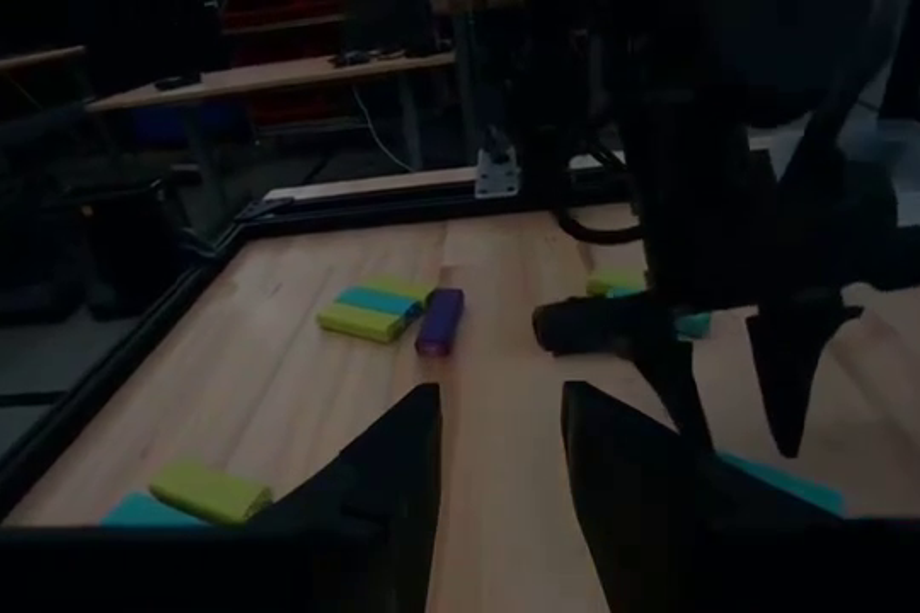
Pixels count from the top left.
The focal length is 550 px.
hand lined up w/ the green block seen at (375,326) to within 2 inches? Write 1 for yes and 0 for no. 0
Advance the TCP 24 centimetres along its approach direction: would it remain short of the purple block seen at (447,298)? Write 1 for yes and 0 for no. 1
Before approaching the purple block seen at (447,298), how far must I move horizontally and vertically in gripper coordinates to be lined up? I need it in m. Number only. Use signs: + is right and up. [-0.017, -0.091]
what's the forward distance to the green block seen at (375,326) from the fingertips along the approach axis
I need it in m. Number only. 0.313
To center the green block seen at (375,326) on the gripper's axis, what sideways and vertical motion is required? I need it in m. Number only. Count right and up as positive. [-0.073, -0.106]
